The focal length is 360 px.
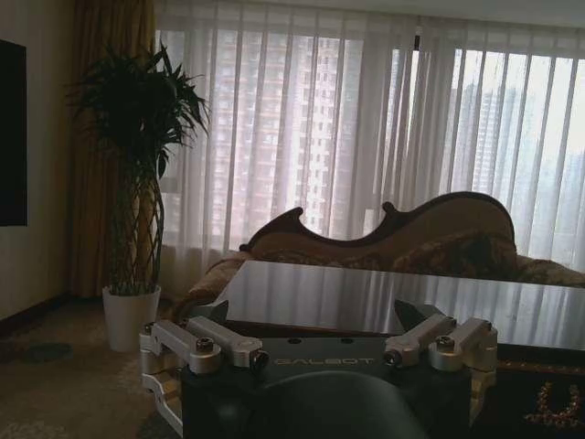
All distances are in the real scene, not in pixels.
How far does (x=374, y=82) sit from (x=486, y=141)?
978mm

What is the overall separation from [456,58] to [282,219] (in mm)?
1851

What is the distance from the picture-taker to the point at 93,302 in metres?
2.74

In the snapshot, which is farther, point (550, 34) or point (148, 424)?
point (550, 34)

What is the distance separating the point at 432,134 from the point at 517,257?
1.16 metres

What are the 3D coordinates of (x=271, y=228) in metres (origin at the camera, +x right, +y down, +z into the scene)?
(-0.129, 0.029, 2.197)

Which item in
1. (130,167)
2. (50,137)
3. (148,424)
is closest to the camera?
(148,424)

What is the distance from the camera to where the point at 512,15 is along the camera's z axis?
2374mm

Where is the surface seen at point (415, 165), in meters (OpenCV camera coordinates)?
(0.948, -0.448, 2.764)

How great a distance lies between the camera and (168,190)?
279.1 cm

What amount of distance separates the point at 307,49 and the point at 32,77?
1814mm

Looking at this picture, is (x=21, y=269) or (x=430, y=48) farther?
(x=430, y=48)

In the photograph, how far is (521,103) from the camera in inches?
107.08

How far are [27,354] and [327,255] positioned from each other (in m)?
1.73

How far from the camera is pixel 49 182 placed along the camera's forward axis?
2419mm

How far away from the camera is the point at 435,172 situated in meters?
2.78

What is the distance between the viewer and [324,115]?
2.71m

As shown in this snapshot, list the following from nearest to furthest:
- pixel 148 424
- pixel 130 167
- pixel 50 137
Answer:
pixel 148 424 → pixel 130 167 → pixel 50 137

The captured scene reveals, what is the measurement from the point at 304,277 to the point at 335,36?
239.2 centimetres

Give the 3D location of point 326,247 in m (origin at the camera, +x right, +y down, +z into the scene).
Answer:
(0.206, 0.143, 2.157)

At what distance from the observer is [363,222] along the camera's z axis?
9.169 feet

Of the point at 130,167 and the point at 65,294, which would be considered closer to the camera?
the point at 130,167

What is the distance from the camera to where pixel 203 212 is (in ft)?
9.12
